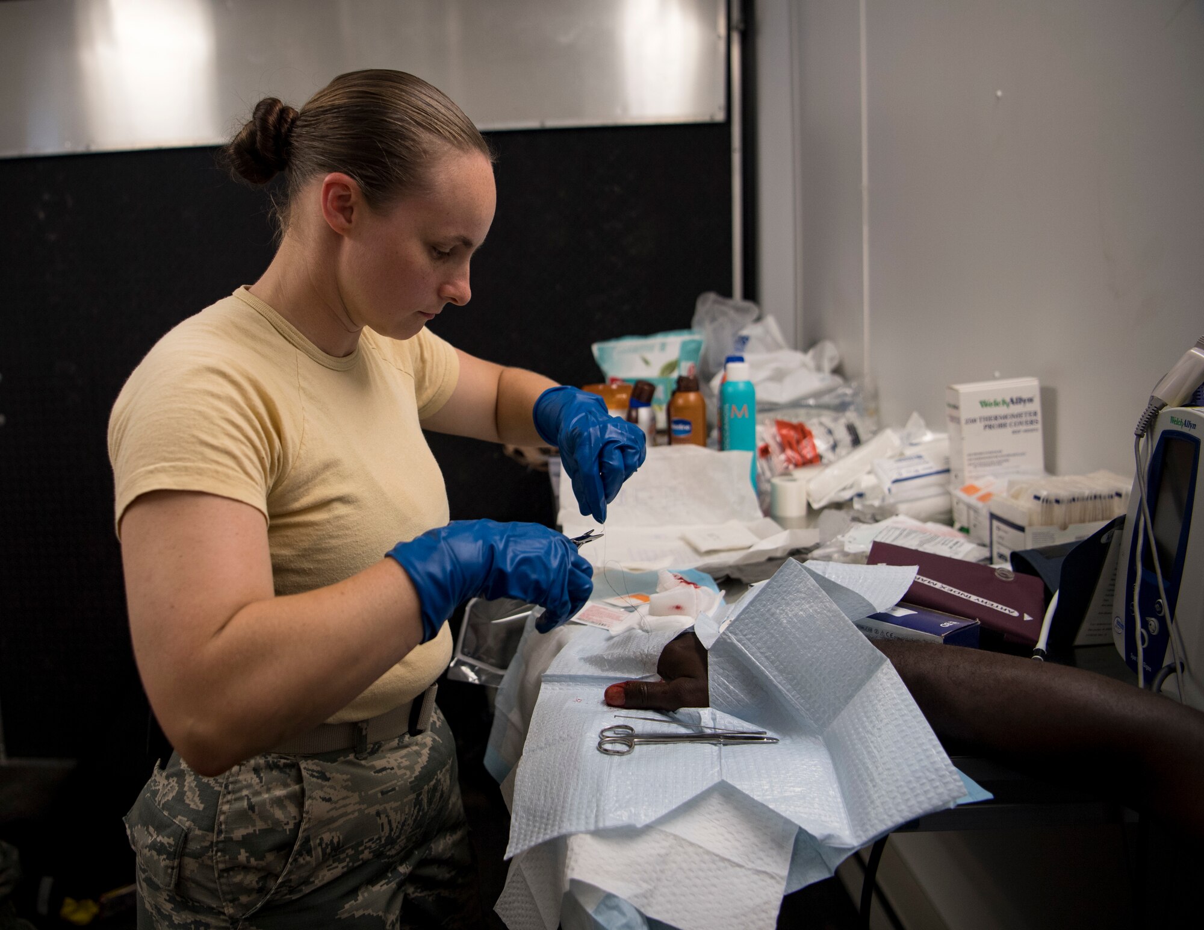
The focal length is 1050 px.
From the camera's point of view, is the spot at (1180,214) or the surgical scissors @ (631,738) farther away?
The more distant is the spot at (1180,214).
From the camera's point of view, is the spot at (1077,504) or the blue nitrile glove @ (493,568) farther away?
The more distant is the spot at (1077,504).
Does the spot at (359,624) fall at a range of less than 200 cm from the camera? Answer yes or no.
Yes
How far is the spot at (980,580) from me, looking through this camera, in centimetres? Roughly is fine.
95 cm from the camera.
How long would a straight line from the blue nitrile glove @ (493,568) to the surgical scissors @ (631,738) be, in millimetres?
Best guess: 163 mm.
